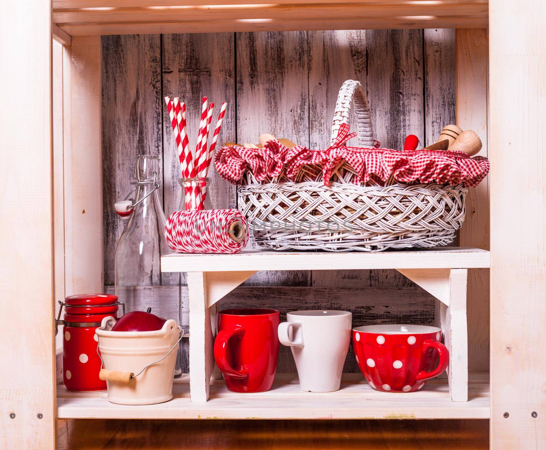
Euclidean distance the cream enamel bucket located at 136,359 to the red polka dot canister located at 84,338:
0.130 m
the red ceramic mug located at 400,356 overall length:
0.121 m
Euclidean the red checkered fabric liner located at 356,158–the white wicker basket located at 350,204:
0.058 m
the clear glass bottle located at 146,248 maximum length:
0.332 m
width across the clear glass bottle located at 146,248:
0.079 m
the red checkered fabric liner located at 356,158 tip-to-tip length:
0.338 m
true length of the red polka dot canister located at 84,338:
0.134 m
